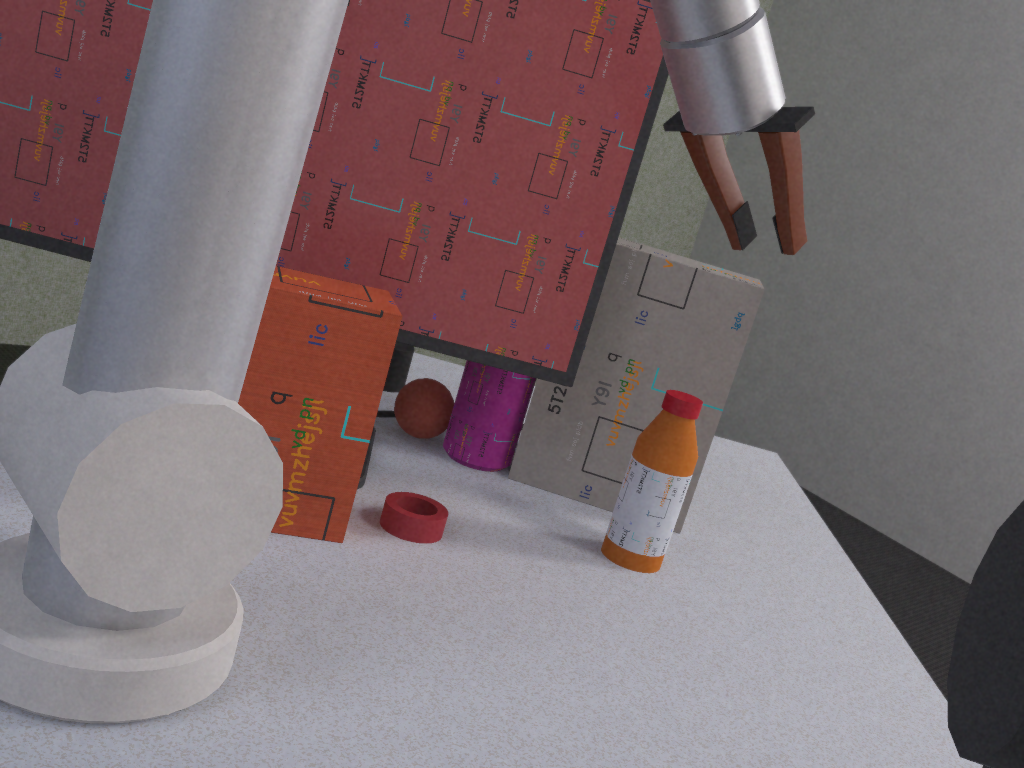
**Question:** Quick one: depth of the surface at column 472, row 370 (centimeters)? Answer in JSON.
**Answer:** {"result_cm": 99.9}

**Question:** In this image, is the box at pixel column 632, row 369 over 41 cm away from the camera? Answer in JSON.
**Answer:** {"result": true}

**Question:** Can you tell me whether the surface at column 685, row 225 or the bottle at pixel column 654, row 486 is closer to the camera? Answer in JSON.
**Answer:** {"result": "bottle at pixel column 654, row 486"}

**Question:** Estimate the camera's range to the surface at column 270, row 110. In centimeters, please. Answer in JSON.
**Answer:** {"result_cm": 49.2}

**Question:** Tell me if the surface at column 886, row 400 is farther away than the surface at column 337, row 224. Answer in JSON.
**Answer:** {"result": true}

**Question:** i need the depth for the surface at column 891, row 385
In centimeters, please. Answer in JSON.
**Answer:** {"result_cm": 387.1}

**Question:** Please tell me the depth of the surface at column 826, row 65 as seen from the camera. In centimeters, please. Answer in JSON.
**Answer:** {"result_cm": 417.4}

